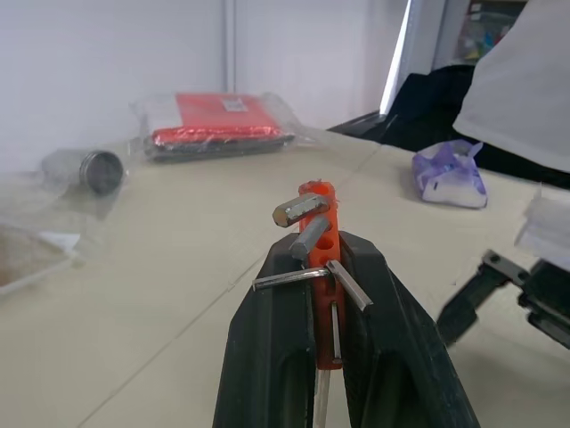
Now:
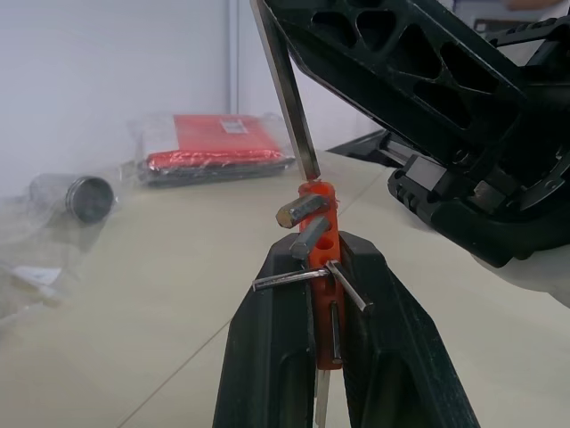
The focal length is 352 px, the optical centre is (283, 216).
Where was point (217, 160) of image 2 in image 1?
[219, 136]
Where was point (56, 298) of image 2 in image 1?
[78, 260]
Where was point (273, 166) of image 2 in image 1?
[273, 142]
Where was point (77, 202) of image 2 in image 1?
[90, 175]
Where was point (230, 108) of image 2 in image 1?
[227, 84]
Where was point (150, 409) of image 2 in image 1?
[171, 350]
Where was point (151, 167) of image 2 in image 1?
[157, 142]
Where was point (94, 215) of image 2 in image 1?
[107, 187]
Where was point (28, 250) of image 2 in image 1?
[48, 218]
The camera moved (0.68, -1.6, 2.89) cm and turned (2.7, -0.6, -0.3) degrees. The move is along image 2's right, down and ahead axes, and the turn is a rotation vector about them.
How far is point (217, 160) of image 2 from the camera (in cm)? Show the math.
Same point in image 1: (219, 136)
Lens distortion: small
Without the rotation = (219, 136) rotated by (-2.7, 0.6, 0.3) degrees = (224, 153)
Shift in x = 224 − 217 = 7 px, too small to triangulate
Estimated depth ≈ 53.7 cm
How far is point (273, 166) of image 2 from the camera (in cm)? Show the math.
Same point in image 1: (273, 142)
Lens distortion: small
Without the rotation = (273, 142) rotated by (-2.7, 0.6, 0.3) degrees = (277, 159)
Shift in y = 159 − 166 = -7 px, too small to triangulate
Estimated depth ≈ 59.0 cm
